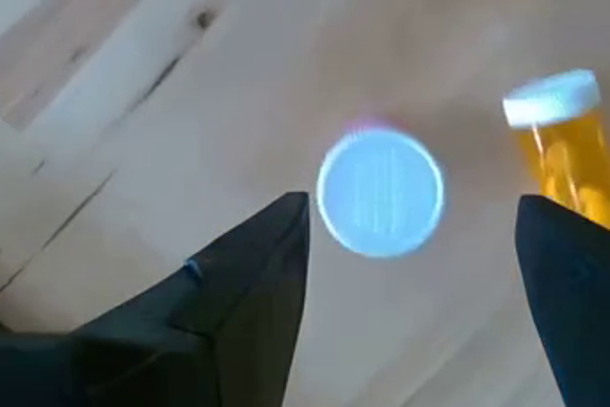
Measured along the approach axis, the fingertips are short of the orange bottle by 2.3 inches.
Measured sideways from the fingers, the position of the orange bottle is 2.0 inches to the right.
